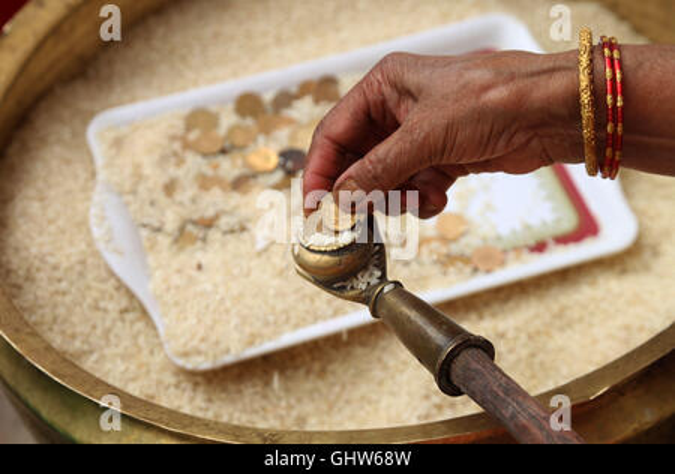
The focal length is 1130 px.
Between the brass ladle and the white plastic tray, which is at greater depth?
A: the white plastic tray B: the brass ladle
A
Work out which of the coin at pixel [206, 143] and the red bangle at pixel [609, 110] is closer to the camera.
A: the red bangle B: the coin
A
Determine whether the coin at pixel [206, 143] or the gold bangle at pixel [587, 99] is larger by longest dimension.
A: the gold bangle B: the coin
A
